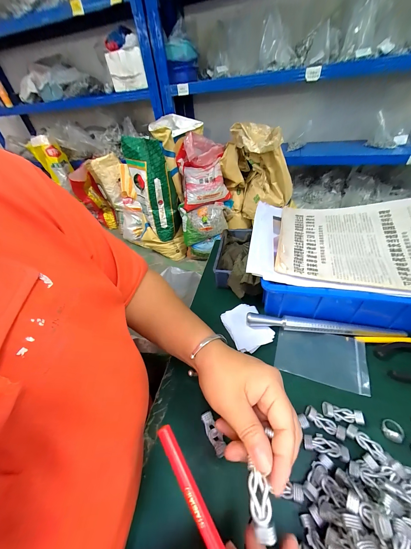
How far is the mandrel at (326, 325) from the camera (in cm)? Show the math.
Edges: (246, 319), (407, 335)
Physical size ≈ 25.6 cm
Size in the image = √((407 − 246)² + (335 − 319)²) = 162 px
Focal length ≈ 210 px
Distance = focal length × physical size ÷ size in the image = 210 × 25.6 ÷ 162 = 33.2 cm
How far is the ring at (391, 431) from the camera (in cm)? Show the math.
Edges: (381, 424), (404, 438)
Physical size ≈ 3.2 cm
Size in the image = √((404 − 381)² + (438 − 424)²) = 27 px
Distance = focal length × physical size ÷ size in the image = 210 × 3.2 ÷ 27 = 24.9 cm
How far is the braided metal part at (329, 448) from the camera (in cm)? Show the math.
Edges: (303, 439), (349, 455)
Physical size ≈ 5.6 cm
Size in the image = √((349 − 303)² + (455 − 439)²) = 49 px
Distance = focal length × physical size ÷ size in the image = 210 × 5.6 ÷ 49 = 24.0 cm
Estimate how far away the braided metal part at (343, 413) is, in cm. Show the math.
Edges: (321, 408), (364, 420)
Physical size ≈ 5.5 cm
Size in the image = √((364 − 321)² + (420 − 408)²) = 45 px
Distance = focal length × physical size ÷ size in the image = 210 × 5.5 ÷ 45 = 25.7 cm
